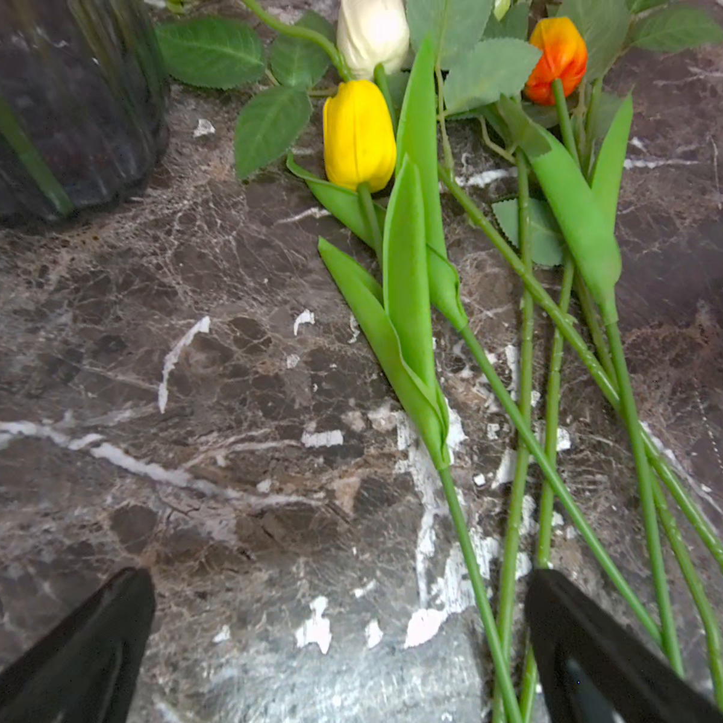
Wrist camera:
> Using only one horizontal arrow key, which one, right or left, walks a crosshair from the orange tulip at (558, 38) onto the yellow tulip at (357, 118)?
left
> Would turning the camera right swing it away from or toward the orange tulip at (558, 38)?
toward
